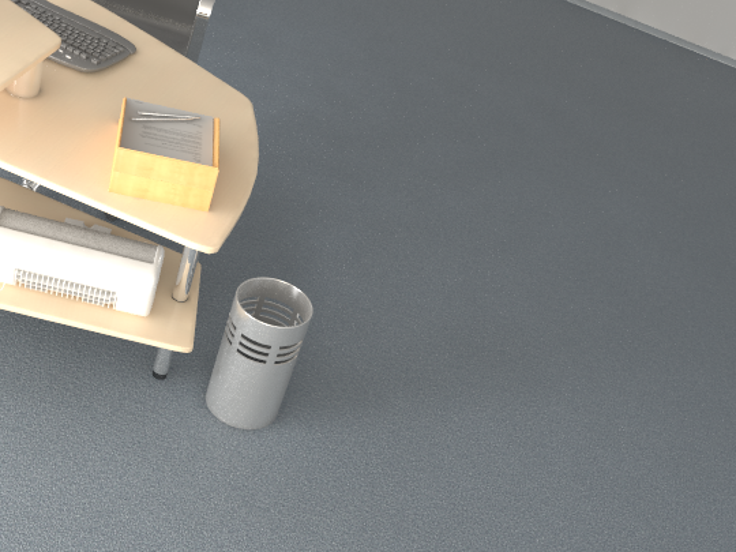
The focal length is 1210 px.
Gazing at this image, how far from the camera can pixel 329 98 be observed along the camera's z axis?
16.4 ft

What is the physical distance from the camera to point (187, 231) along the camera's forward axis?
8.67 feet

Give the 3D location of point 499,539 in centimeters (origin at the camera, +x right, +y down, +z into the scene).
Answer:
(35, 71, 323)

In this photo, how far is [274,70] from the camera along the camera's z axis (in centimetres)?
506

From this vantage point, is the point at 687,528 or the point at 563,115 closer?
the point at 687,528

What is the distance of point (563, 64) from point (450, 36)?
0.59m

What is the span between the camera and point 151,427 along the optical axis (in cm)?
317

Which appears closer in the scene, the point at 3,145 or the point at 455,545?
the point at 3,145

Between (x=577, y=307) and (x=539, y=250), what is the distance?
1.08 feet

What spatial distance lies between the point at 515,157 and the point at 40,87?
2558mm

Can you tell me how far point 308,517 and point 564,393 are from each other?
1.12m

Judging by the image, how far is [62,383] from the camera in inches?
126

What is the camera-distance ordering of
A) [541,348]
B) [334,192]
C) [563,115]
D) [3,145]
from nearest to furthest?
[3,145] → [541,348] → [334,192] → [563,115]

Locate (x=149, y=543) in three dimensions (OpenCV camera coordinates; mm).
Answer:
(-525, 641, 2853)

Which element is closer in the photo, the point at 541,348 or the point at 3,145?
the point at 3,145

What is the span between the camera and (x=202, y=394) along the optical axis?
333cm

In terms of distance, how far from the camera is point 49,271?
2.97 metres

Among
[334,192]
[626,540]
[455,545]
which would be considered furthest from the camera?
[334,192]

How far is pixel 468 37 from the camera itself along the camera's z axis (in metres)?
5.94

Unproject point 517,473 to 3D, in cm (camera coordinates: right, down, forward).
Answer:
(43, 57, 347)

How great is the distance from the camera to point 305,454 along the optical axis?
3.26 m

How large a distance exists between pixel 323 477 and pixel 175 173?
3.26 feet

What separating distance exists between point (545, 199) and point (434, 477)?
1813 mm
